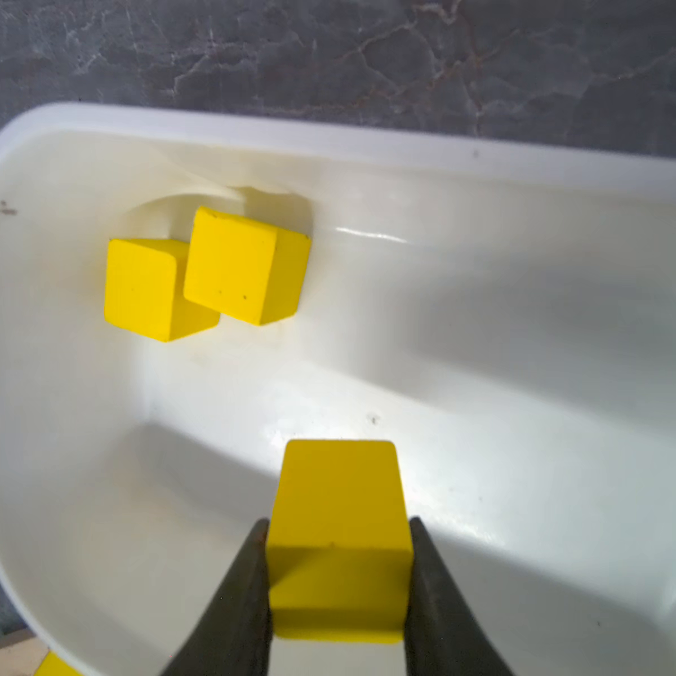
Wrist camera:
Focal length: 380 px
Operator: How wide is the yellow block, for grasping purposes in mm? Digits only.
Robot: 30
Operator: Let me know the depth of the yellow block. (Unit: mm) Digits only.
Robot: 89
